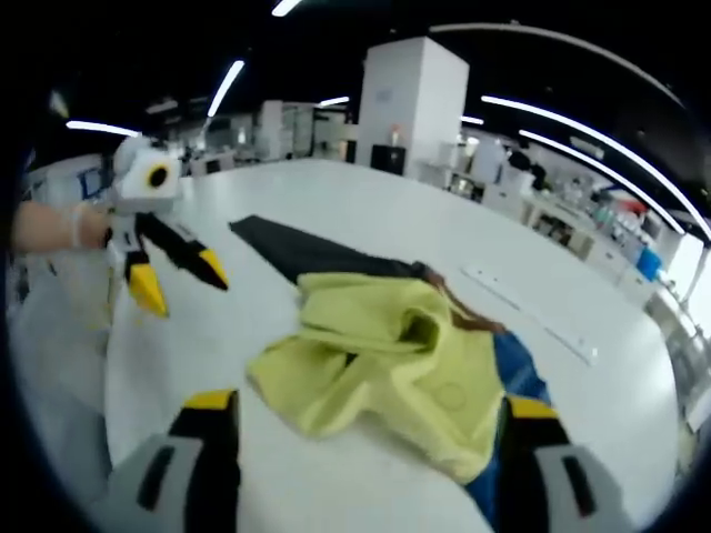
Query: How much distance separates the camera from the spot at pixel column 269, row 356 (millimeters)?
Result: About 205 mm
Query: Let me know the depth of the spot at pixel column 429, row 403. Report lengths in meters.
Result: About 0.16 m
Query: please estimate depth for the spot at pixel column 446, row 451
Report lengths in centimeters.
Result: About 13 cm
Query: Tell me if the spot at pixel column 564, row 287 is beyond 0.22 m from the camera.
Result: Yes
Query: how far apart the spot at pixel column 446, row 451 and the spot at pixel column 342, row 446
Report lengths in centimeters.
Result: About 8 cm
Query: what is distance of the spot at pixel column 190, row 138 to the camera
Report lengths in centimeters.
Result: About 339 cm
